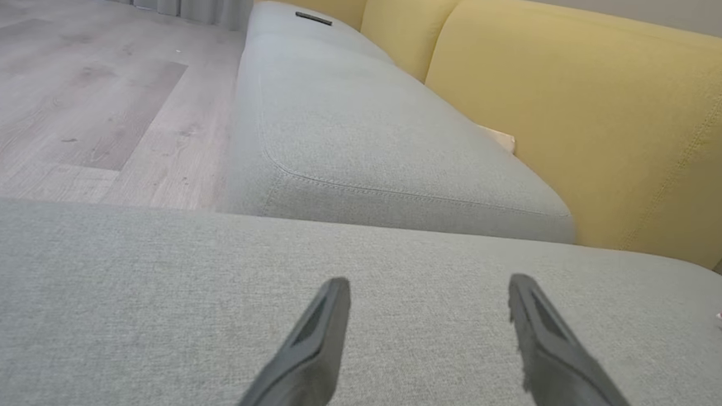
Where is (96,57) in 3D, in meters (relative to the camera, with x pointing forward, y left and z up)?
(1.896, 1.081, 0.594)

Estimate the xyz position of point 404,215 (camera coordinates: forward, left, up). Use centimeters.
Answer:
(55.6, -6.0, -1.8)

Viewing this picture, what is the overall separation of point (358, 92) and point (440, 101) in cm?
35.8

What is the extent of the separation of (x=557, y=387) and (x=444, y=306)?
0.654ft

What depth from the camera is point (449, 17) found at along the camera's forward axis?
1477mm

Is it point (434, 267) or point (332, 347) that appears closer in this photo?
point (332, 347)

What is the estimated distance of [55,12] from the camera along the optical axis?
2407 mm

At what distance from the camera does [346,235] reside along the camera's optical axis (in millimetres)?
346

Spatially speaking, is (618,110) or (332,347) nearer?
(332,347)

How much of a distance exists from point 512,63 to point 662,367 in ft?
3.088

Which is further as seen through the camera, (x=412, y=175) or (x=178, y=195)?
(x=178, y=195)

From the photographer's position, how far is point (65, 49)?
189.4cm

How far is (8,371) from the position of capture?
170 millimetres

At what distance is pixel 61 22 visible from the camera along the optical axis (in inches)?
89.23

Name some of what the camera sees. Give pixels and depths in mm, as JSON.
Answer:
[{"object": "backrest", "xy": [608, 113], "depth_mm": 707}]

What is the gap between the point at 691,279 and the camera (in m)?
0.449

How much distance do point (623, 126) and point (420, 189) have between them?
0.408m

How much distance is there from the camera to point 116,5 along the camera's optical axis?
119.87 inches
